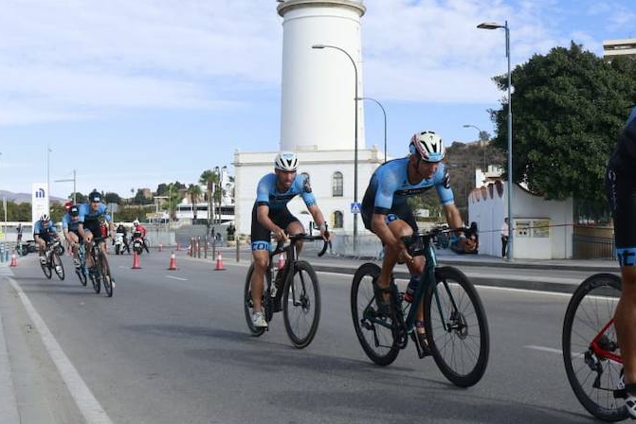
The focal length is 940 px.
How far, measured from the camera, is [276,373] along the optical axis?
728 cm

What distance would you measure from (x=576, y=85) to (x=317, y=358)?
127ft

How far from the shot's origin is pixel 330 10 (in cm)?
7535

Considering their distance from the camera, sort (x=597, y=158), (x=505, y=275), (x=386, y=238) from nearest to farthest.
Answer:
(x=386, y=238), (x=505, y=275), (x=597, y=158)

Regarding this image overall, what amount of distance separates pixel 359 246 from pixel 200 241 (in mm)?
22470

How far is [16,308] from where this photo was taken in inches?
548

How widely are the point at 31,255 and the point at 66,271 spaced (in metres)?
29.6

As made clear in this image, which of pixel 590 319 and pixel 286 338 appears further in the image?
pixel 286 338

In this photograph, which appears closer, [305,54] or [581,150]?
[581,150]

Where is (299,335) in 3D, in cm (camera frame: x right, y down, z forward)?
(-16, 115, 870)

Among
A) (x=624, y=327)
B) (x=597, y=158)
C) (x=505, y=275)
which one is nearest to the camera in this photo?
(x=624, y=327)

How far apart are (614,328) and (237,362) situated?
3969mm

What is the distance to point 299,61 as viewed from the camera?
76832 millimetres

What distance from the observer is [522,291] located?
54.1ft

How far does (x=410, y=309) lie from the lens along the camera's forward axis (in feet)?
21.9

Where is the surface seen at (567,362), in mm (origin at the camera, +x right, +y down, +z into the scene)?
(1464, 882, 5428)

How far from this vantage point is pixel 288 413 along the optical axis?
18.9ft

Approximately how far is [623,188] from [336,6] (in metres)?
72.7

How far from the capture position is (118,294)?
1692cm

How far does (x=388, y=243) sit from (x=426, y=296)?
461 millimetres

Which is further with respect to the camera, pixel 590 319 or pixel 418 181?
pixel 418 181

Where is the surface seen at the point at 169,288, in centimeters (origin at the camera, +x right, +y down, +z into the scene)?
(-290, 150, 1861)

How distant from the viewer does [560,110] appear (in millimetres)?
43704
